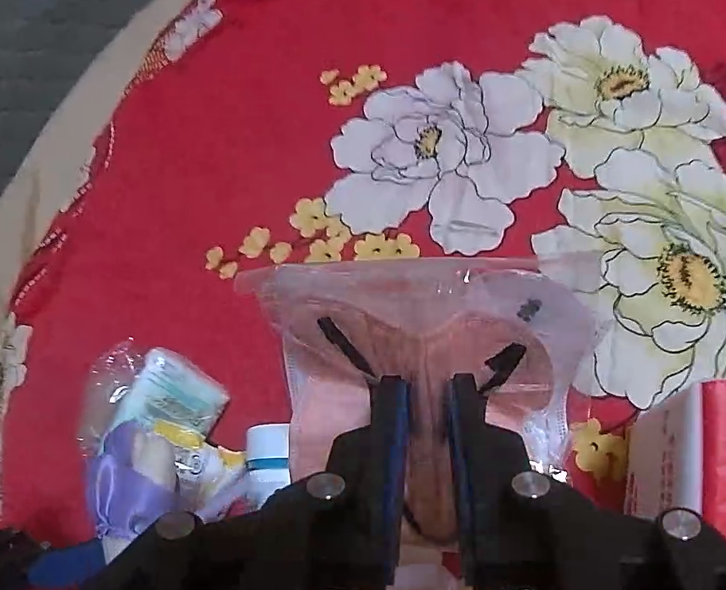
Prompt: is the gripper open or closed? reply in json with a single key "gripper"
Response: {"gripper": "open"}

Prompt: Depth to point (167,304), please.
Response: ~0.33 m

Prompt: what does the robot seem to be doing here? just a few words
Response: picking up a clear plastic packet

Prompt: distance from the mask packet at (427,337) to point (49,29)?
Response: ~0.79 m

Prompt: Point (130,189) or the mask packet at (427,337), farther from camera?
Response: point (130,189)

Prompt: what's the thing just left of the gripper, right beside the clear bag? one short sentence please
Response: it's a small white container with a teal band around it.

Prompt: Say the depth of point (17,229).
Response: ~0.47 m

